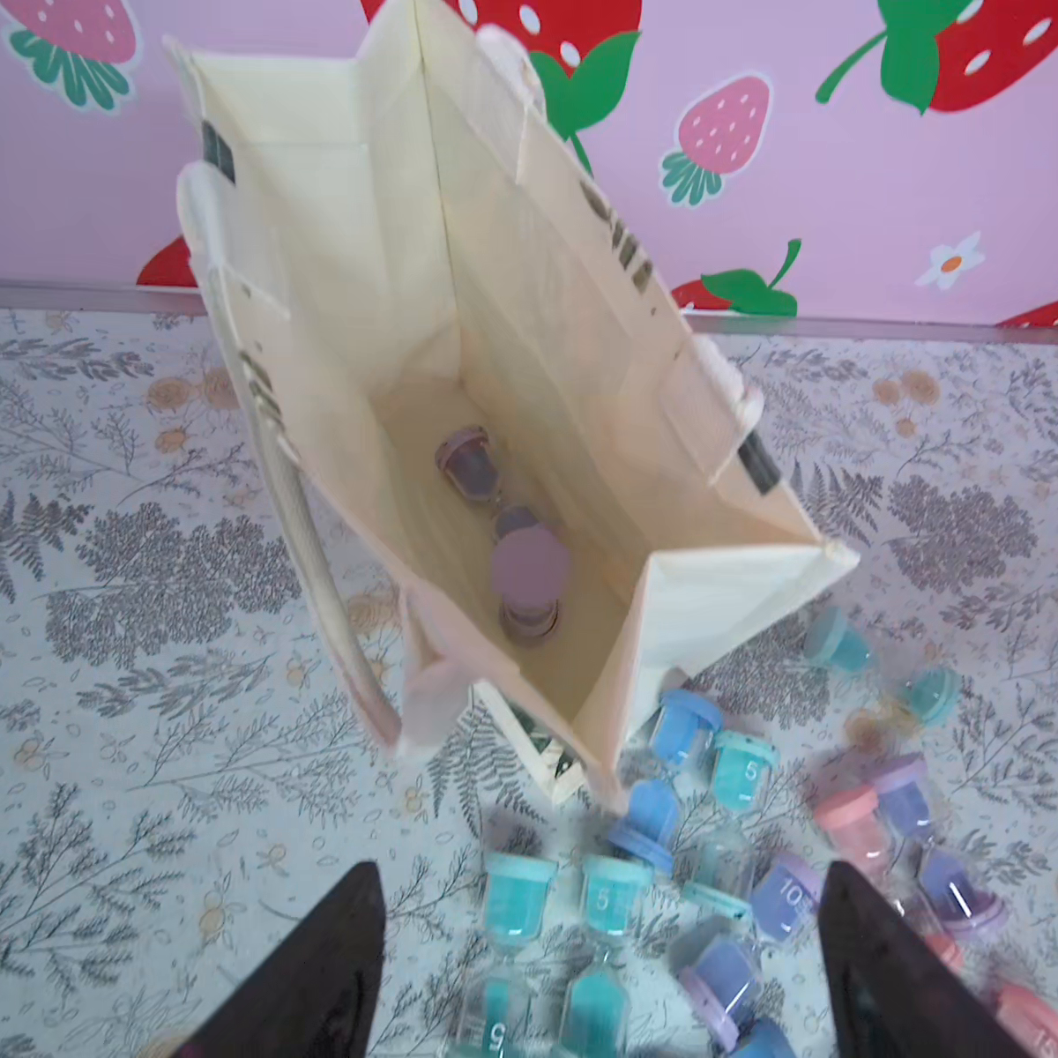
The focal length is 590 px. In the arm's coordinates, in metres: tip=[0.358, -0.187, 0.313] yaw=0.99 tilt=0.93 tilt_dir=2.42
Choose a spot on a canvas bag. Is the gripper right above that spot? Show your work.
Canvas bag: at (432, 288)
Where the gripper would land: (524, 859)
Offset right in the image ≈ -0.077 m
Offset up in the image ≈ 0.298 m
Image right, in the arm's axes = (cos(yaw), sin(yaw)) = (cos(0.99), sin(0.99)) = (0.549, 0.836)
Image up, in the arm's axes = (-sin(yaw), cos(yaw)) = (-0.836, 0.549)
Move = offset right × image right + offset up × image up = -0.077 × (0.549, 0.836) + 0.298 × (-0.836, 0.549) = (-0.291, 0.099) m
Goal = tip + move = (0.358, -0.187) + (-0.291, 0.099) = (0.067, -0.088) m
Distance to move = √((-0.291)² + 0.099²) = 0.307 m
Lined up (within 0.02 m)? 0.307 ≥ 0.02, so no
